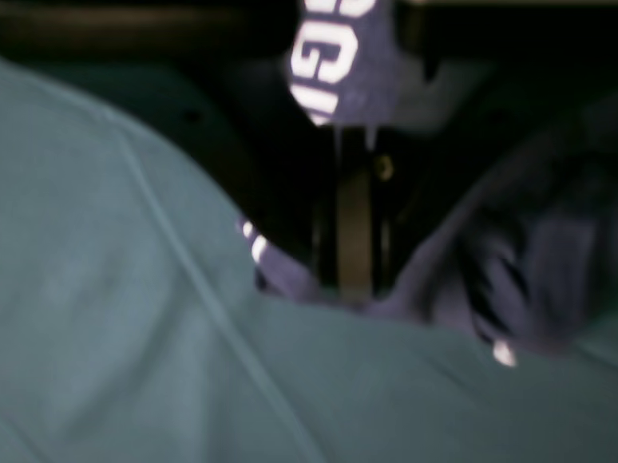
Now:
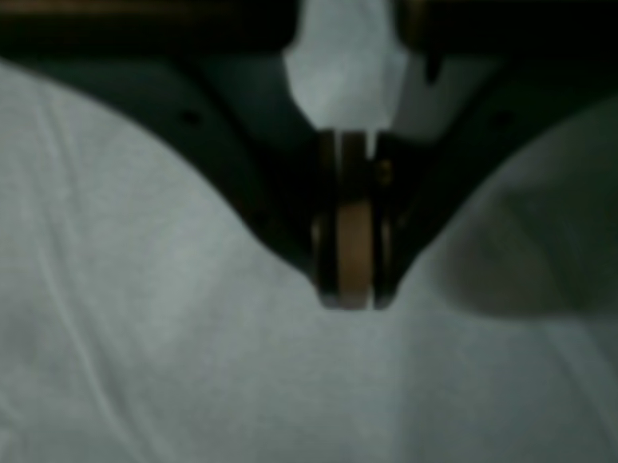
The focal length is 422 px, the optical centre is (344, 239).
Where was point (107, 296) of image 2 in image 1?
[10, 420]
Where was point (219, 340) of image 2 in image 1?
[88, 440]
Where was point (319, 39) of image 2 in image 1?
[151, 289]
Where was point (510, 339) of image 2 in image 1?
[254, 433]
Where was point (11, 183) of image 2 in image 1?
out of view
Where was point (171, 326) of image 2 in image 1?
[55, 435]
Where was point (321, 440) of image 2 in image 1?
out of view
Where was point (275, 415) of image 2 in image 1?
out of view
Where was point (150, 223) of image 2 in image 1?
[36, 382]
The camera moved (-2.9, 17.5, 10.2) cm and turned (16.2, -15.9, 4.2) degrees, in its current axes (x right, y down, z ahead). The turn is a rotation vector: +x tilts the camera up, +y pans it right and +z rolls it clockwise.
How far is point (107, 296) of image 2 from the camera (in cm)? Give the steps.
In image 1: (10, 420)
Lens distortion: small
Corrected for the turn = (10, 420) rotated by (-16.2, 15.9, -4.2) degrees = (149, 559)
Shift in y = 559 - 296 = 263 px
Pixels from centre = 559 - 239 = 320 px
Depth = (focal length * move down - pixels from centre * move ahead) / shift = (422 * 17.5 - 320 * 10.2) / 263 = (7385 - 3264) / 263 = 4121 / 263 = 15.7 cm
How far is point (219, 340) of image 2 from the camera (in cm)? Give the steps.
In image 1: (88, 440)
Lens distortion: small
Corrected for the turn = (88, 440) rotated by (-16.2, 15.9, -4.2) degrees = (216, 591)
Shift in y = 591 - 340 = 251 px
Pixels from centre = 591 - 239 = 352 px
Depth = (focal length * move down - pixels from centre * move ahead) / shift = (422 * 17.5 - 352 * 10.2) / 251 = (7385 - 3590.4) / 251 = 3794.6 / 251 = 15.1 cm
